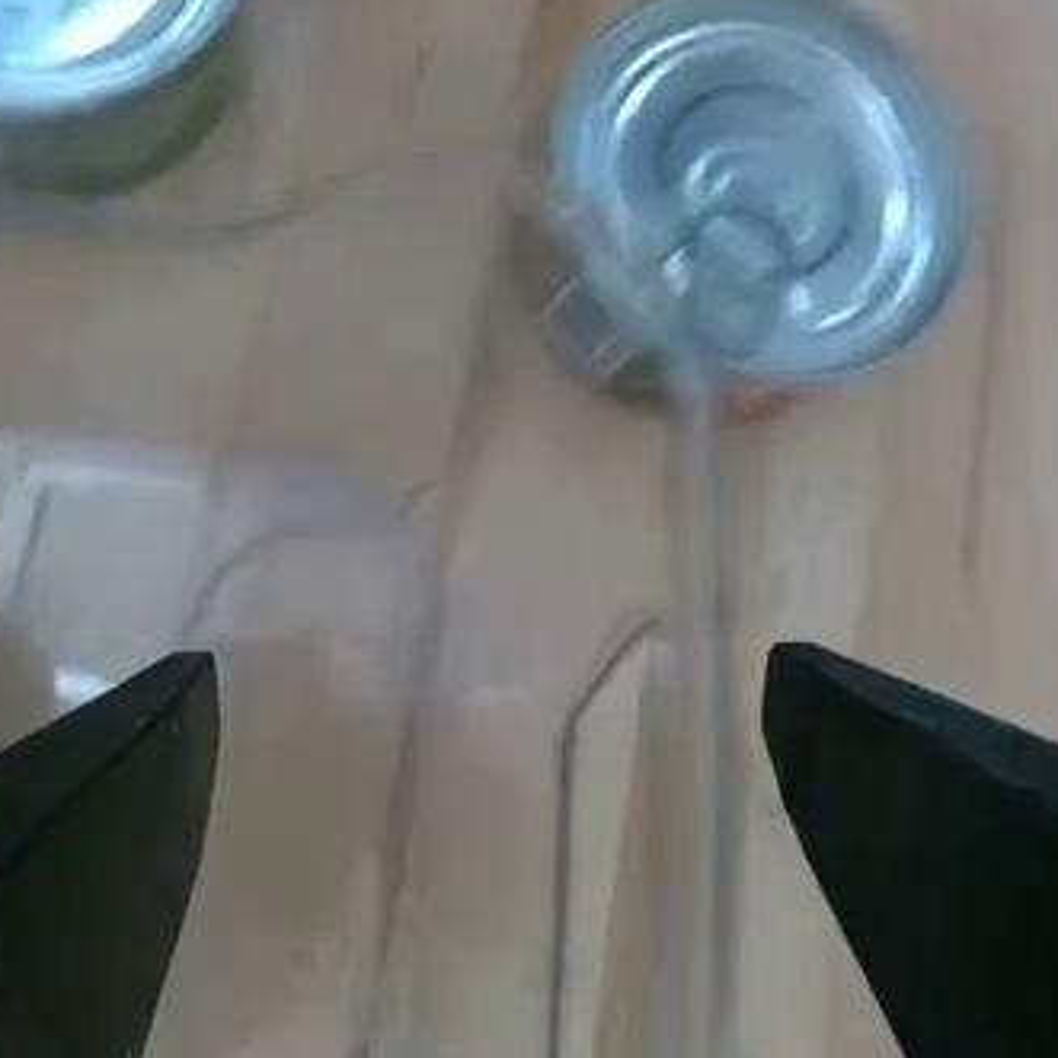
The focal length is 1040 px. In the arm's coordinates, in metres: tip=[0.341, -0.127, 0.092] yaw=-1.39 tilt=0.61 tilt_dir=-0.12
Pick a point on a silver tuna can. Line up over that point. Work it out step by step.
Silver tuna can: at (759, 186)
Going straight down, the gripper lands at: (349, 708)
Offset right in the picture ~ 0.074 m
Offset up in the picture ~ 0.097 m
Picture right, in the arm's axes = (cos(yaw), sin(yaw)) = (cos(-1.39), sin(-1.39)) = (0.180, -0.984)
Picture up, in the arm's axes = (-sin(yaw), cos(yaw)) = (0.984, 0.180)
Move = offset right * picture right + offset up * picture up = 0.074 * (0.180, -0.984) + 0.097 * (0.984, 0.180) = (0.109, -0.055) m
Goal = tip + move = (0.341, -0.127) + (0.109, -0.055) = (0.450, -0.182) m
Distance to move = sqrt(0.109**2 + (-0.055)**2) = 0.122 m
Lined up to begin with (within 0.02 m)? 0.122 >= 0.02, so no
